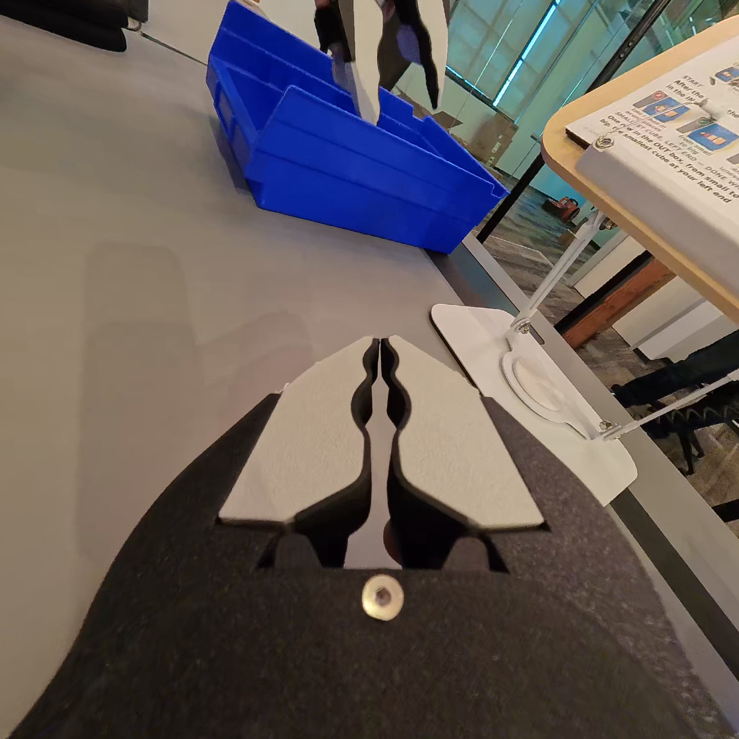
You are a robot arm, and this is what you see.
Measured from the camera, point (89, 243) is 0.201 m away.
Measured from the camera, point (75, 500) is 0.126 m away.
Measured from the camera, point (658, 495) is 0.321 m away.
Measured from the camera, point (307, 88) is 0.407 m away.
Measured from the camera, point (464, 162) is 0.441 m away.
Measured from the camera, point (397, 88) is 4.167 m away.
